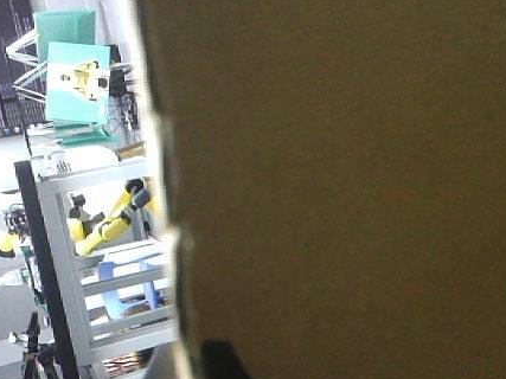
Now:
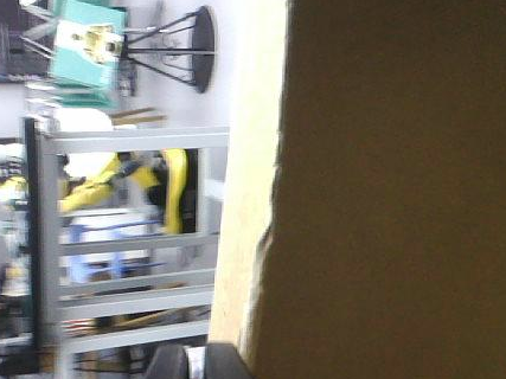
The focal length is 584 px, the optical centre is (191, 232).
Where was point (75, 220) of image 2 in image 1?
[104, 258]
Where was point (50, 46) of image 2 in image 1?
[42, 91]
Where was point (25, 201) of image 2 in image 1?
[31, 247]
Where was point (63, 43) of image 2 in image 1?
[54, 85]
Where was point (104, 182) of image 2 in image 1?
[118, 216]
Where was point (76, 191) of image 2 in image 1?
[96, 229]
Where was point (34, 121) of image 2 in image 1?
[29, 164]
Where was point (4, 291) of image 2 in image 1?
[41, 340]
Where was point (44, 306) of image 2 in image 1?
[76, 349]
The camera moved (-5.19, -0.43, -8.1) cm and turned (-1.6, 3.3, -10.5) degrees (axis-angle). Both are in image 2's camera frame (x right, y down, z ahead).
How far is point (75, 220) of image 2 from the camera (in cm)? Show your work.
Same point in image 1: (104, 258)
Lens distortion: small
With the camera's turn undone = (104, 258) rotated by (1.6, -3.3, 10.5) degrees = (68, 222)
Shift in x = 68 - 75 = -7 px, too small to triangulate
Depth ≈ 358.7 cm
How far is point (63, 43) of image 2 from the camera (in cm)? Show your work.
Same point in image 1: (54, 85)
Lens distortion: small
With the camera's turn undone = (54, 85) rotated by (1.6, -3.3, 10.5) degrees = (48, 39)
Shift in x = 48 - 63 = -15 px
Pixels from centre = 48 - 191 = -143 px
Depth = (focal length · move right - pixels from centre · move ahead) / shift = (584 · (-5.19) - (-143) · (-8.1)) / (-15) = (-3030.96 - 1158.3) / (-15) = -4189.26 / (-15) = 279.3 cm
